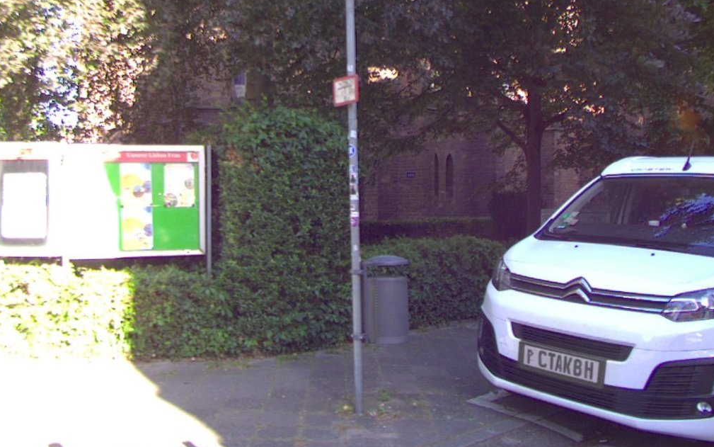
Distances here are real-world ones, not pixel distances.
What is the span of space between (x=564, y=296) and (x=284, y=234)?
2.70 m

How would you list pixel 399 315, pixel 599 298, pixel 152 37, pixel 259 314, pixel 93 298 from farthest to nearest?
1. pixel 399 315
2. pixel 259 314
3. pixel 93 298
4. pixel 152 37
5. pixel 599 298

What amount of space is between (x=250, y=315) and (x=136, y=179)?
5.62ft

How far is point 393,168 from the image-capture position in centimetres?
2690

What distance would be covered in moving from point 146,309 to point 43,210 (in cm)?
142

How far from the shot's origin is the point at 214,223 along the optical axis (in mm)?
7261

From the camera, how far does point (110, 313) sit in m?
6.28

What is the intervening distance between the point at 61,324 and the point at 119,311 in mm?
590

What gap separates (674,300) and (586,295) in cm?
51

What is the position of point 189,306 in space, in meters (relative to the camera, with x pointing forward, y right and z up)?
(6.45, -1.57, -0.74)

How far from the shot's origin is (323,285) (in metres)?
7.08

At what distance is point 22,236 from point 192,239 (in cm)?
162

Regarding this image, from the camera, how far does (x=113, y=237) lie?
6.71 meters

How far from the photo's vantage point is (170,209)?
6.91 m

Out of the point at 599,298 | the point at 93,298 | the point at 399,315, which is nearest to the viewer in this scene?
the point at 599,298

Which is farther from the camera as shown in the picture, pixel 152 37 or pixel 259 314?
pixel 259 314

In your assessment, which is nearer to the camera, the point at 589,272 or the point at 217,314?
the point at 589,272

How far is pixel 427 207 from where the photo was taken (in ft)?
86.9

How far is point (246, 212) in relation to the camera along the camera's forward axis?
22.0ft

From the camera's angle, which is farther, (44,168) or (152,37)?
(44,168)

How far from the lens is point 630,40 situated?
9246 mm

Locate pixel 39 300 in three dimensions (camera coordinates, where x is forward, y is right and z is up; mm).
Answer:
(6397, -2998, -704)

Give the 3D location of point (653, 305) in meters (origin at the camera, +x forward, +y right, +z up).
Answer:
(4.49, 1.79, -0.48)
